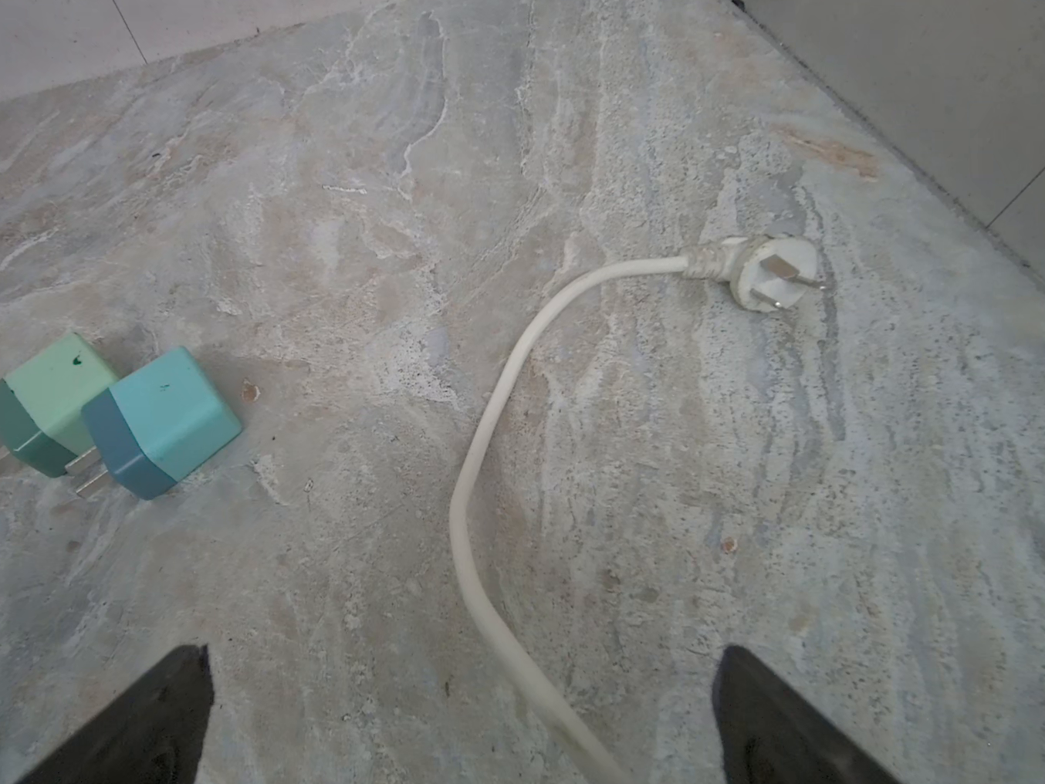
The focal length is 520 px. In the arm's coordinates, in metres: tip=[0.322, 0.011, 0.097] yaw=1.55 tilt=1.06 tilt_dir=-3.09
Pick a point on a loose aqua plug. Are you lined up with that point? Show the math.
Loose aqua plug: pixel (167, 419)
Going straight down, the gripper lands at: (476, 711)
Gap right in the picture ≈ -0.114 m
Gap up in the picture ≈ 0.091 m
Picture right, in the arm's axes = (cos(yaw), sin(yaw)) = (cos(1.55), sin(1.55)) = (0.021, 1.000)
Picture up, in the arm's axes = (-sin(yaw), cos(yaw)) = (-1.000, 0.021)
Move = gap right · picture right + gap up · picture up = -0.114 · (0.021, 1.000) + 0.091 · (-1.000, 0.021) = (-0.093, -0.112) m
Target = tip + move = (0.322, 0.011) + (-0.093, -0.112) = (0.229, -0.101) m
Length of the move = √((-0.093)² + (-0.112)²) = 0.146 m
Lined up (within 0.02 m)? 0.146 ≥ 0.02, so no
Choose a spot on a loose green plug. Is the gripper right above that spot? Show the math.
Loose green plug: pixel (51, 396)
Going straight down, the gripper lands at: (476, 711)
Gap right in the picture ≈ -0.167 m
Gap up in the picture ≈ 0.105 m
Picture right, in the arm's axes = (cos(yaw), sin(yaw)) = (cos(1.55), sin(1.55)) = (0.021, 1.000)
Picture up, in the arm's axes = (-sin(yaw), cos(yaw)) = (-1.000, 0.021)
Move = gap right · picture right + gap up · picture up = -0.167 · (0.021, 1.000) + 0.105 · (-1.000, 0.021) = (-0.109, -0.165) m
Target = tip + move = (0.322, 0.011) + (-0.109, -0.165) = (0.213, -0.154) m
Length of the move = √((-0.109)² + (-0.165)²) = 0.198 m
Lined up (within 0.02 m)? 0.198 ≥ 0.02, so no
